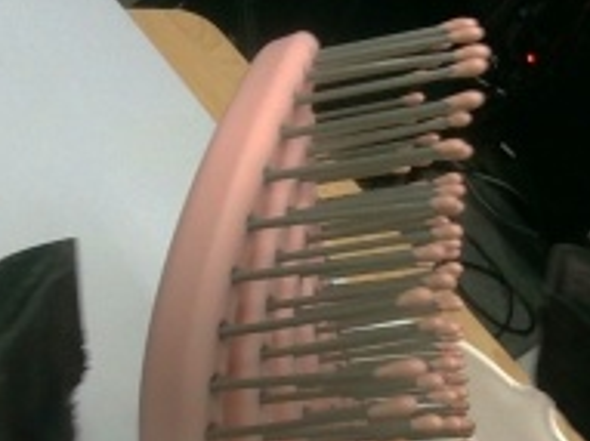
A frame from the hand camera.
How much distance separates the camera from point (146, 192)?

12.0 inches

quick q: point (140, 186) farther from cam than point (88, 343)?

yes

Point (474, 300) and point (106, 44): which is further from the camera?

point (474, 300)

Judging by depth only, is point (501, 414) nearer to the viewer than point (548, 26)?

yes

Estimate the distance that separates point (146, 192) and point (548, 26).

69.6 inches

